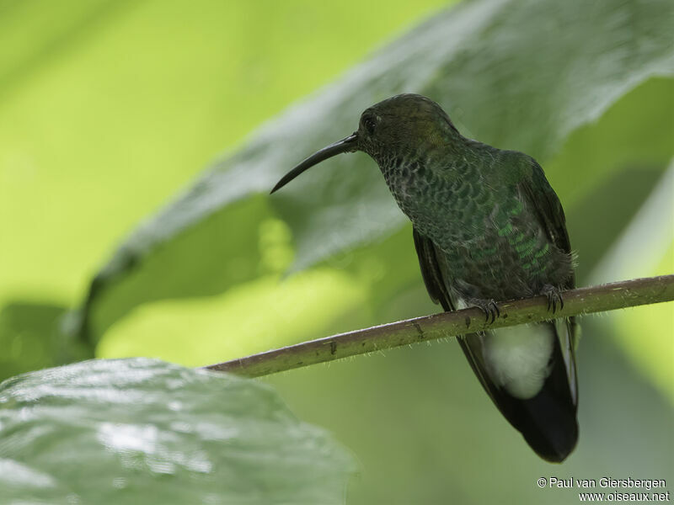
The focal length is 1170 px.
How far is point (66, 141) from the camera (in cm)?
35.9
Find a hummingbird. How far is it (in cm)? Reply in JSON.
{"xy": [484, 255], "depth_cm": 29.0}
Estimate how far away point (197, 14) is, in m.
0.354
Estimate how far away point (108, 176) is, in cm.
35.8
